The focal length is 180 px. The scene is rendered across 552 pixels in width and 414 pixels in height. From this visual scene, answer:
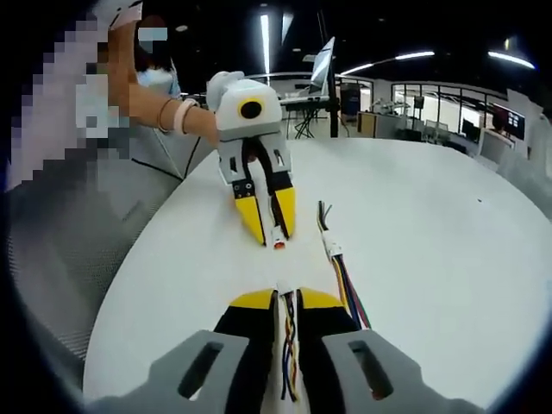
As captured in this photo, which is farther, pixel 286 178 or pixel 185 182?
pixel 185 182

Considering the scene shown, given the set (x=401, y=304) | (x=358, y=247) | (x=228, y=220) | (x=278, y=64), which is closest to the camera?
(x=401, y=304)

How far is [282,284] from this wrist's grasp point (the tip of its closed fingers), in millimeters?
13

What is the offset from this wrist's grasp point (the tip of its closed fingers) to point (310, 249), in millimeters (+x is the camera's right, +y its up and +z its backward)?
(17, 18, -40)

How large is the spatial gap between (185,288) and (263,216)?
4.84 inches

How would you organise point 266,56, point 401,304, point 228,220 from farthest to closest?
point 266,56
point 228,220
point 401,304

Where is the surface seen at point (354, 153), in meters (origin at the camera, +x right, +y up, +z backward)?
(0.193, 0.148, -0.435)

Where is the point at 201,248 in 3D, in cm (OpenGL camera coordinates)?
(-8.4, -4.1, -17.7)

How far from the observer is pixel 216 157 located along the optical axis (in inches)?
19.50

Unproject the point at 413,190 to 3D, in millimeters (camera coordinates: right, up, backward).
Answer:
(227, 35, -252)

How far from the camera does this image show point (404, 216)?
0.20 m

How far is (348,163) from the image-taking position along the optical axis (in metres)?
0.37

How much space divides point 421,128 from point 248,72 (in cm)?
580.0

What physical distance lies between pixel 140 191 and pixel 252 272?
0.26 meters

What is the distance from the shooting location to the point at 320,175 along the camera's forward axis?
0.32 meters

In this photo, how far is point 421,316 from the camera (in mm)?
89

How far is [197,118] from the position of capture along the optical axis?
22.2 centimetres

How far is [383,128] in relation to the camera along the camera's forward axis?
407.1 cm

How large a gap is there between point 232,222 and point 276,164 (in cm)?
8.6

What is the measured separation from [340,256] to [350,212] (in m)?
0.08

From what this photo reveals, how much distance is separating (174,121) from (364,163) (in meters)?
0.38

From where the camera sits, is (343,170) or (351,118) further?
(351,118)

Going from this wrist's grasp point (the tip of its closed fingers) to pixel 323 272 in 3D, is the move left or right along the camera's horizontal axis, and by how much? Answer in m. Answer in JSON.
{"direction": "right", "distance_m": 0.023}

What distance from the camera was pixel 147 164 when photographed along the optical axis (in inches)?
10.70

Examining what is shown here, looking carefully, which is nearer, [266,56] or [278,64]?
[266,56]

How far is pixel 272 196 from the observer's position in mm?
192

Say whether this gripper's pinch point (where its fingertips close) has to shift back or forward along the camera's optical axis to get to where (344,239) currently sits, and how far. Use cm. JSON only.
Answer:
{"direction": "forward", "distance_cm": 4.7}
